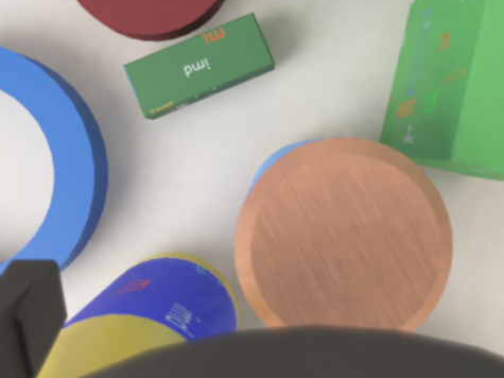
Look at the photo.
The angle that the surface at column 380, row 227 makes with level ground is 0°.
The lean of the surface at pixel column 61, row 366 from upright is 23°.
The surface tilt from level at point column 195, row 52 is 0°.
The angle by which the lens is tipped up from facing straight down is 4°.
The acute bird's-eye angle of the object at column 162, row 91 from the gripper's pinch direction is 22°.
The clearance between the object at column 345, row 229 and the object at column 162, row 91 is 1.3 in.
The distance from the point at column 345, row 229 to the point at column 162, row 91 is 5.2 in.
